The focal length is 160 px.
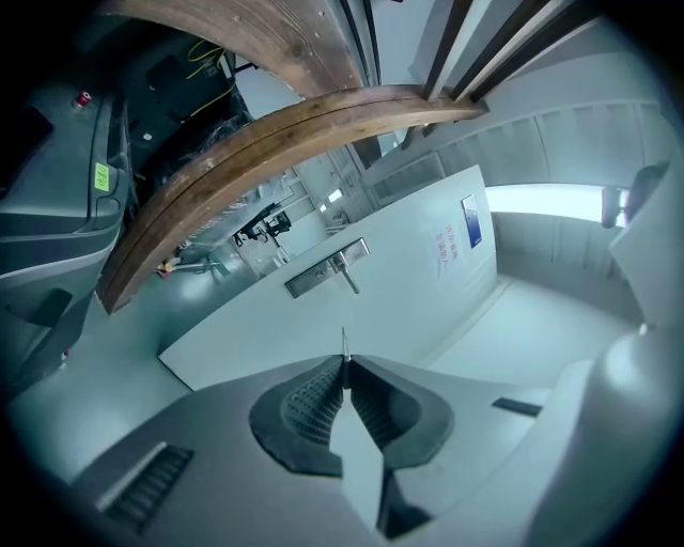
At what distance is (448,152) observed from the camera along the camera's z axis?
1.20 metres

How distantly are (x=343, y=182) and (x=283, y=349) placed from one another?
371.9cm

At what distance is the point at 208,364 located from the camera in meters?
0.56

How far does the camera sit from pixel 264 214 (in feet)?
9.54

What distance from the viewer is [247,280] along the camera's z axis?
217.7 cm

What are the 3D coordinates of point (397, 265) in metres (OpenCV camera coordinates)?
(0.229, -0.040, 0.680)

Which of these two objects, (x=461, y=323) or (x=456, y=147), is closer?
(x=461, y=323)

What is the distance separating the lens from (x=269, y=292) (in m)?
0.57

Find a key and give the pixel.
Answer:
(344,340)

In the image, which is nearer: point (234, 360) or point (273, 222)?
point (234, 360)

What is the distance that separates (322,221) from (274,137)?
3.93 m

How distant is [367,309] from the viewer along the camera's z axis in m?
0.69

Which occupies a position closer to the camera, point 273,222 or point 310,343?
point 310,343

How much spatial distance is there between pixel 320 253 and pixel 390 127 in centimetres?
63.9

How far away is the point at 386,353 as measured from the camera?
0.80 m

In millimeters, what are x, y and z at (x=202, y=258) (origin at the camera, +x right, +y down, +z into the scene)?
(-1316, -155, 1216)

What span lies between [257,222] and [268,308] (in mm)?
3091

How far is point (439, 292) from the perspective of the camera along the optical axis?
797 mm
